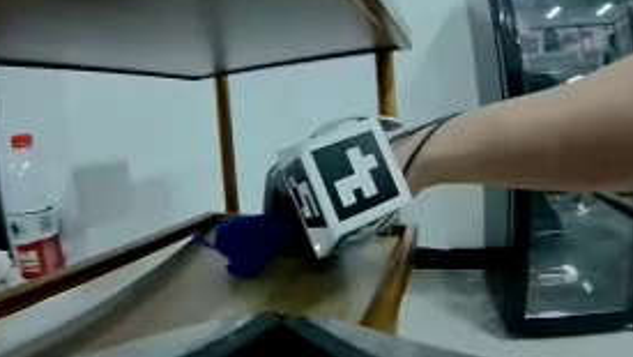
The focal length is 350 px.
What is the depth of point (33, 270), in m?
0.39
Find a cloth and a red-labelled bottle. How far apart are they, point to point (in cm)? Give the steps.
Cloth: pixel (247, 240), depth ~ 33.7 cm
Red-labelled bottle: pixel (24, 213), depth ~ 38.9 cm
Gap in the image plane ~ 29.4 cm
Depth gap = 38.9 - 33.7 = 5.2 cm
Distance = sqrt(gap in the image plane**2 + depth gap**2) = sqrt(29.4**2 + 5.2**2) = 29.9 cm
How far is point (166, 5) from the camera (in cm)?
18.1
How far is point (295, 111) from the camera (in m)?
1.21
